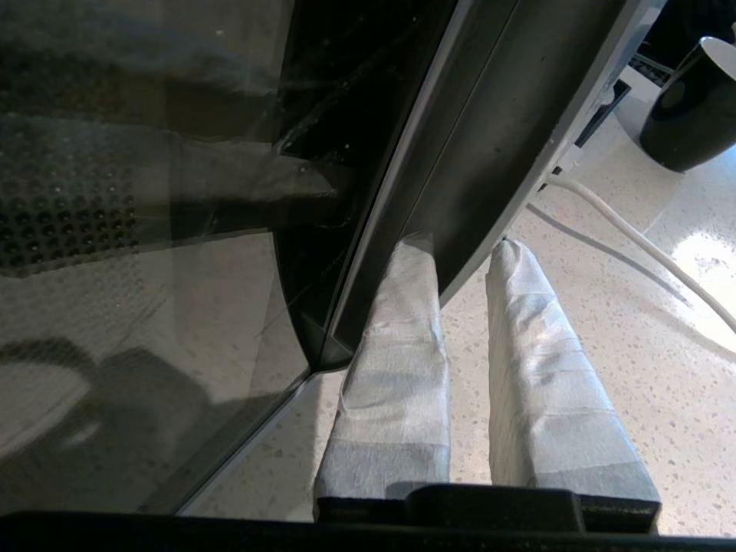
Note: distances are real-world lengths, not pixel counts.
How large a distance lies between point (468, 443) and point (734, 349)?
0.241 meters

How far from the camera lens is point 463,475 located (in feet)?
0.720

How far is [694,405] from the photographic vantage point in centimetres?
28.7

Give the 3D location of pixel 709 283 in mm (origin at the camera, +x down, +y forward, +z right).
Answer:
(6, 367, 273)

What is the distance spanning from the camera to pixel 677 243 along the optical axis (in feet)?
1.261

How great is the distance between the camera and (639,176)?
432mm

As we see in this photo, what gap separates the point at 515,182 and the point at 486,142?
0.013 meters

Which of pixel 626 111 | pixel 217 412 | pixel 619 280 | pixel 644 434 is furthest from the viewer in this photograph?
pixel 626 111

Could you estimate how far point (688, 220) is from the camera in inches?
16.23

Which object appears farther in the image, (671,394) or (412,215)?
(671,394)

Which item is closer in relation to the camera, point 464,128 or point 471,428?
point 464,128

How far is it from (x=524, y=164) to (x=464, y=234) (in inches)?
1.03

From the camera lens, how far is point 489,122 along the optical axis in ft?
0.386

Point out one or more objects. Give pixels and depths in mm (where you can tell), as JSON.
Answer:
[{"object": "black cup", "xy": [703, 100], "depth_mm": 410}, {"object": "door handle", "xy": [488, 162], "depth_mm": 124}, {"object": "white cable", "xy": [691, 283]}]

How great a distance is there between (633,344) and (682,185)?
0.240 meters

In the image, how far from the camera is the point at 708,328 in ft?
1.100

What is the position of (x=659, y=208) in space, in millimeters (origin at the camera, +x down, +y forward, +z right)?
(-59, 409, 257)

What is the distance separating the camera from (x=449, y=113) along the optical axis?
4.68 inches
